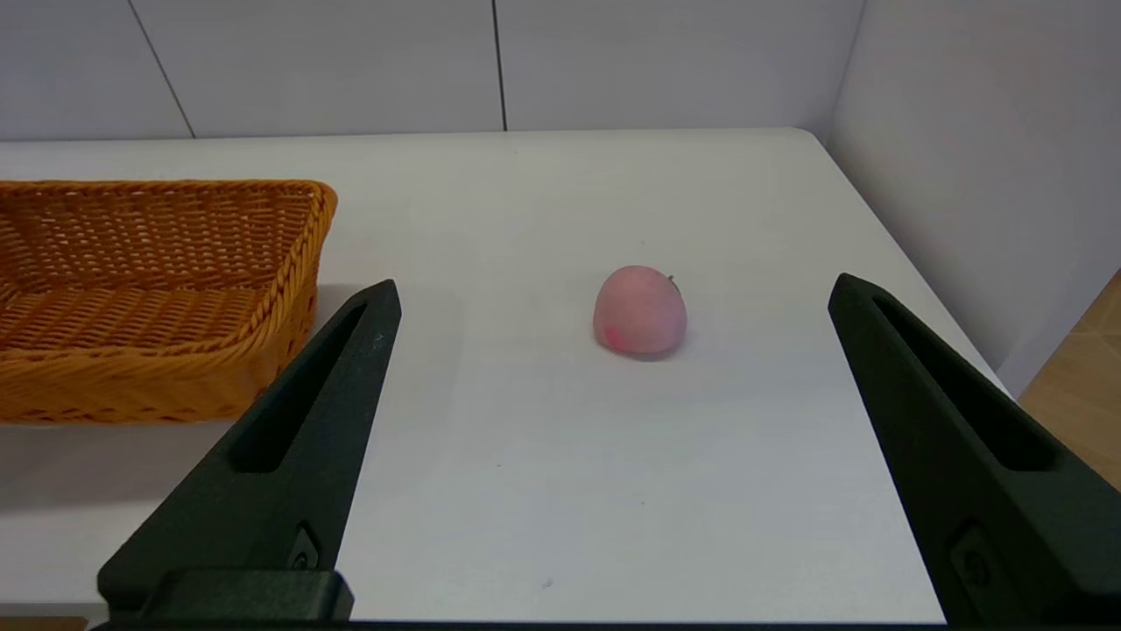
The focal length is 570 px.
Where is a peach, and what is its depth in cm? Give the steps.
Location: (639, 310)
Edges: (595, 304), (687, 321)
Apparent size = √((687 - 595)² + (321 - 304)²) = 94 px
Physical size ≈ 6.5 cm
Distance = focal length · physical size / apparent size = 570 · 6.5 / 94 = 39.4 cm
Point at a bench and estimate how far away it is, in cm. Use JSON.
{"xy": [543, 491], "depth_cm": 32.4}
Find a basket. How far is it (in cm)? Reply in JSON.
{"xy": [150, 289], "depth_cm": 47.5}
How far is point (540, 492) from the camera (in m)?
0.32
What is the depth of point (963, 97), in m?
0.45
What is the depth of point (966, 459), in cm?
7.9
